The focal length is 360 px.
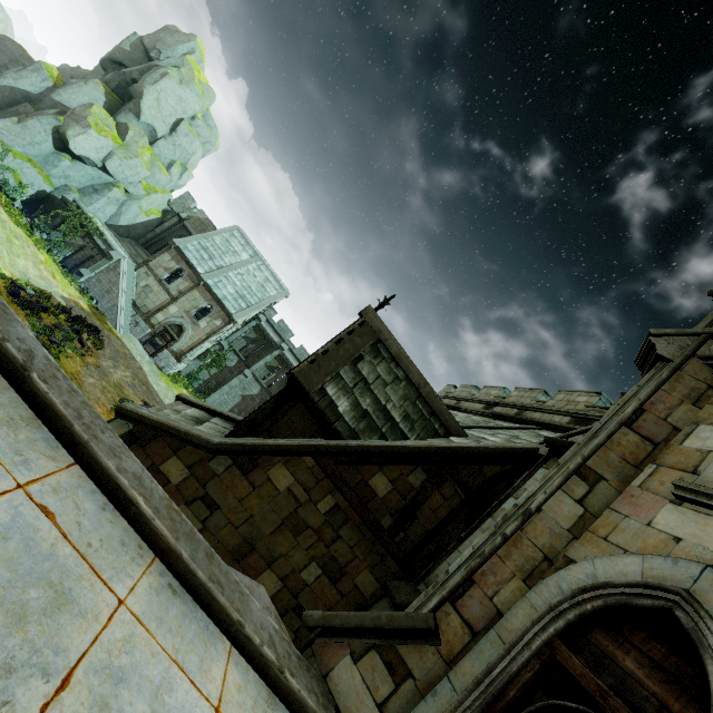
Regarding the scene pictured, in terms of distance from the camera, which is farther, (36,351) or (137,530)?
(36,351)

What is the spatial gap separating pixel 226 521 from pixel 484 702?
610 cm

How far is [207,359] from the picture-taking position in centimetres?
3497

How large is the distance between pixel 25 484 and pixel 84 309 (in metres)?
27.5

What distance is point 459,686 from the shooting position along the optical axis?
13.3 feet

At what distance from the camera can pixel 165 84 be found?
31859 mm

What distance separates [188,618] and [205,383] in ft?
112

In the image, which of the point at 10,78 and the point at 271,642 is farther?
the point at 10,78

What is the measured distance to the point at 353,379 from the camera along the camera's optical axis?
9969 mm

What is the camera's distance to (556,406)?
48.0ft

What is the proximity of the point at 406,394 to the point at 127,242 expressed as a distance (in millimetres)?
33387

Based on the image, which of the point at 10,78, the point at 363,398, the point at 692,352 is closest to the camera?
the point at 692,352

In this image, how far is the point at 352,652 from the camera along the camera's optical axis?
4.71 m

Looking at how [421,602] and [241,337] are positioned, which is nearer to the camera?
[421,602]

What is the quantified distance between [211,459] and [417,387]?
610cm

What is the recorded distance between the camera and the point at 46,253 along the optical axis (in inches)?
976

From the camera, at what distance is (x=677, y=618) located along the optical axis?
11.0ft

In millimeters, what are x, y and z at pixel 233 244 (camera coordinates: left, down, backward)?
(12097, -11002, -35031)

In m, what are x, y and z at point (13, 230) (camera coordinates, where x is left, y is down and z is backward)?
(20.62, -7.61, -21.45)

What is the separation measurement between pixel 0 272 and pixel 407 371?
21.4 m

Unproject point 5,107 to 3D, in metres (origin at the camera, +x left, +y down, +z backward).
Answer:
(28.33, -20.07, -28.73)

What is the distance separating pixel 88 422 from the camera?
400 centimetres

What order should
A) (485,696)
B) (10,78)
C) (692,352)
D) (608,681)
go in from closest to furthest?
(608,681) → (485,696) → (692,352) → (10,78)
